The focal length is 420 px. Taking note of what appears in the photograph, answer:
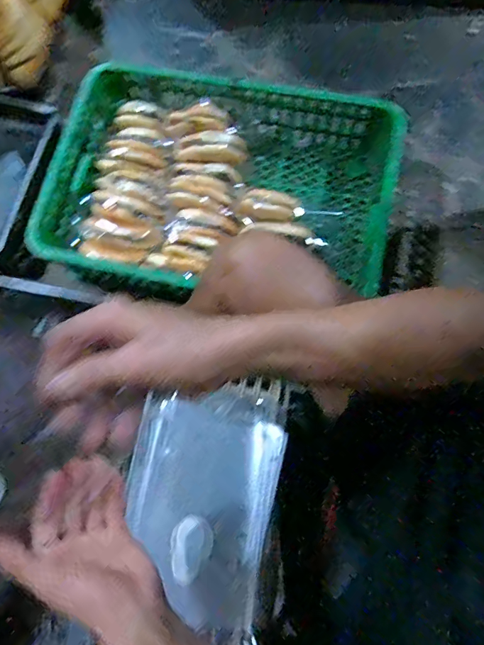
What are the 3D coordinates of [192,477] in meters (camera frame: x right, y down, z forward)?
(-0.058, 0.182, 0.490)

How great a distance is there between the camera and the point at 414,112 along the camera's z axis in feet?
2.645

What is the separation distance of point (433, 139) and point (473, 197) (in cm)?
15.2

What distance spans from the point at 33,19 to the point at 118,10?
227 millimetres

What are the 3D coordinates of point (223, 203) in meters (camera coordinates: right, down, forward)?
(-0.036, -0.233, 0.829)

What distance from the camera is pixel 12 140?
95.7 centimetres

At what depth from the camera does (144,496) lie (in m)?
0.472

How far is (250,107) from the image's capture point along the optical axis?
0.840 metres

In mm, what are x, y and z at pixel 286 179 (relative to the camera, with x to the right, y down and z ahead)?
(94, -305, 902)

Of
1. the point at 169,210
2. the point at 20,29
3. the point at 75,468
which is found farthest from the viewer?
the point at 20,29

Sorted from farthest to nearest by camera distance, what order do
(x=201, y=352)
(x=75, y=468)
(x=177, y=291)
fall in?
1. (x=177, y=291)
2. (x=75, y=468)
3. (x=201, y=352)

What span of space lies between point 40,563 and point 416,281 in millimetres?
760

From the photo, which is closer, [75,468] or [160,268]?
[75,468]

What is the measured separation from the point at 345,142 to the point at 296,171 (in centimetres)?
11.3

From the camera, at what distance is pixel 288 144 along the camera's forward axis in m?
0.871

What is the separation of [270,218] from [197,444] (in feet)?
1.486

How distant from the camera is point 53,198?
31.17 inches

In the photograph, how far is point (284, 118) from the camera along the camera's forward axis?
0.845 metres

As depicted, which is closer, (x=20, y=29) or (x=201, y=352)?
(x=201, y=352)

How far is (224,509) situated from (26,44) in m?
1.038

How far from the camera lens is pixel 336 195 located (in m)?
0.896

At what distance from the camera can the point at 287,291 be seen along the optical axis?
1.317 feet

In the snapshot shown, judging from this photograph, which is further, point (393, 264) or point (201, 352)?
point (393, 264)
